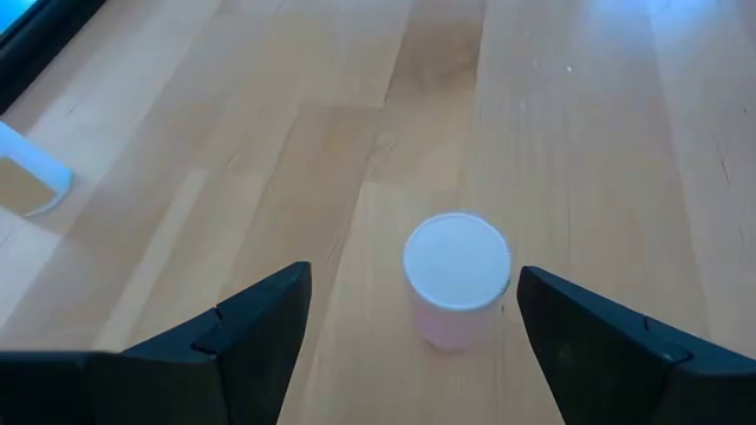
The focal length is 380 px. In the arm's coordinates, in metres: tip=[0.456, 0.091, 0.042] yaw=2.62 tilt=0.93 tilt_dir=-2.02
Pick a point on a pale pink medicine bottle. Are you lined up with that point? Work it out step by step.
Pale pink medicine bottle: pixel (456, 283)
Going straight down, the gripper lands at: (416, 282)
Offset right in the image ≈ 0.009 m
Offset up in the image ≈ -0.006 m
Image right, in the arm's axes = (cos(yaw), sin(yaw)) = (cos(2.62), sin(2.62)) = (-0.867, 0.498)
Image up, in the arm's axes = (-sin(yaw), cos(yaw)) = (-0.498, -0.867)
Move = offset right · image right + offset up · image up = 0.009 · (-0.867, 0.498) + (-0.006) · (-0.498, -0.867) = (-0.005, 0.010) m
New position = tip + move = (0.456, 0.091) + (-0.005, 0.010) = (0.451, 0.101) m
Distance to move = √((-0.005)² + 0.010²) = 0.011 m
Lined up (within 0.02 m)? 0.011 < 0.02, so yes
